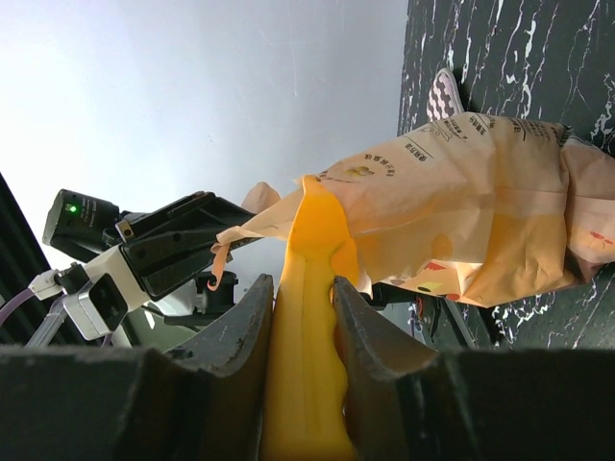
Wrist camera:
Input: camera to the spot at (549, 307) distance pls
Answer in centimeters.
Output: Roughly 32.5 cm from the viewpoint.
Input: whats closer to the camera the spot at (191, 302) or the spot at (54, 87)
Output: Should be the spot at (191, 302).
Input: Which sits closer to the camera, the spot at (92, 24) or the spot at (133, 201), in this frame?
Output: The spot at (92, 24) is closer to the camera.
